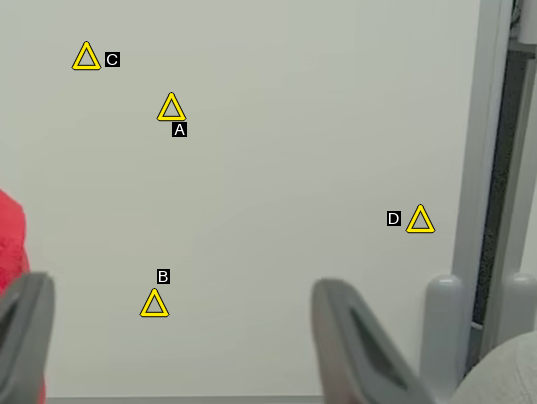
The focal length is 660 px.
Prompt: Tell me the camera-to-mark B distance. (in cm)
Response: 75.3 centimetres.

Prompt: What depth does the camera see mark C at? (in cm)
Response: 65.6 centimetres.

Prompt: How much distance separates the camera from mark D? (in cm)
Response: 72.9 centimetres.

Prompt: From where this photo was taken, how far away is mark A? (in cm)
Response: 67.6 centimetres.

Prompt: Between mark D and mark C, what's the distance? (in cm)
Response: 38.8 centimetres.

